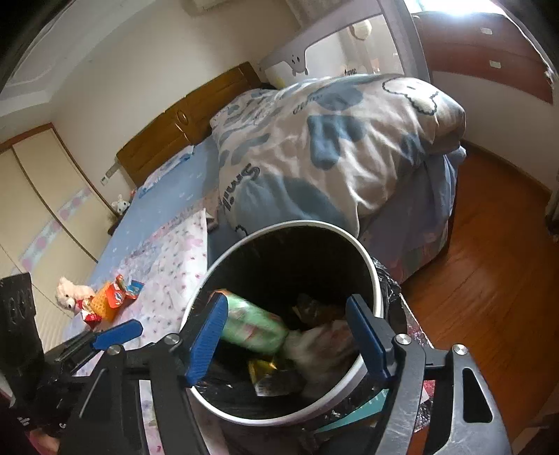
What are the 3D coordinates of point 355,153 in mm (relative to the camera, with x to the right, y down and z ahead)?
(112, -135, 305)

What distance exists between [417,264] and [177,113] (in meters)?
2.404

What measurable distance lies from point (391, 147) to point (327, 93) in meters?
0.255

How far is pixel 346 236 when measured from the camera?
18.4 centimetres

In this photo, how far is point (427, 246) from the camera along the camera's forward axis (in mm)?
549

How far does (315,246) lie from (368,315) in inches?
5.59

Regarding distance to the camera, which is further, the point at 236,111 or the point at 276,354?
the point at 236,111

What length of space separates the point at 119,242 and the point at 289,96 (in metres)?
1.252

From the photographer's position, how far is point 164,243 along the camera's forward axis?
0.422m

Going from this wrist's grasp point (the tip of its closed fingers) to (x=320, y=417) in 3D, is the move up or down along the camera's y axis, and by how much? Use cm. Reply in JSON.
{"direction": "down", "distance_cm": 8.8}

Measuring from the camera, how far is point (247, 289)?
0.273 metres

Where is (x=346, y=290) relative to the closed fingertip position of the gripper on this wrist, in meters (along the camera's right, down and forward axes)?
(0.068, 0.019, 0.097)

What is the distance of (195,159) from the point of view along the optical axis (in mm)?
1434

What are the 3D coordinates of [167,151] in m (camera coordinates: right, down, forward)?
(-1.272, -0.963, 1.949)

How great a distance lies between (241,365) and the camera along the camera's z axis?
0.697 ft

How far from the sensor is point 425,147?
298mm

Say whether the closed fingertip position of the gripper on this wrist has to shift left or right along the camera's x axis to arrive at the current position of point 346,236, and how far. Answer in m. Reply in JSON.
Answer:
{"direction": "right", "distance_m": 0.054}

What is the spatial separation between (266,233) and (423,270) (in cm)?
74.3

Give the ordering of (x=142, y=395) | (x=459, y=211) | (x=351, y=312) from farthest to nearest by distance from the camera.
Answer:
(x=459, y=211) > (x=142, y=395) > (x=351, y=312)

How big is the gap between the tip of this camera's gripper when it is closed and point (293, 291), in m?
0.159

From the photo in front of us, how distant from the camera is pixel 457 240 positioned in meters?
0.704

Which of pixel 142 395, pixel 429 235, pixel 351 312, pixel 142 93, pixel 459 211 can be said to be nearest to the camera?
pixel 351 312

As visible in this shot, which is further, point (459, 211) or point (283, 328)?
point (459, 211)

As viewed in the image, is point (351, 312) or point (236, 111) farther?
point (236, 111)

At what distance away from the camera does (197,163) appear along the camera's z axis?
128.6 cm

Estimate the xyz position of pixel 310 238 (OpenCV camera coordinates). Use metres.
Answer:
(0.028, -0.002, 0.228)

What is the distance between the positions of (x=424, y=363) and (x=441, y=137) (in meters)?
0.429
